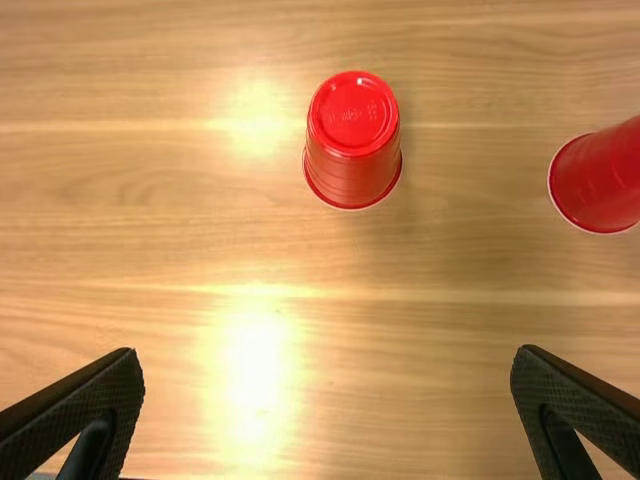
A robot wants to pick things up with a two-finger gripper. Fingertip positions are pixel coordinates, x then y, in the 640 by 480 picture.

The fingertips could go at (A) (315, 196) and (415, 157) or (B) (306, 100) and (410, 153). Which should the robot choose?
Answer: B

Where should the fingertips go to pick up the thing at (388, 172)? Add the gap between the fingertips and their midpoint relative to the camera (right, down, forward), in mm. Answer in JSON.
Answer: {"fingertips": [[297, 139], [409, 147]], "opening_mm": 85, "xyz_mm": [22, -71, 295]}

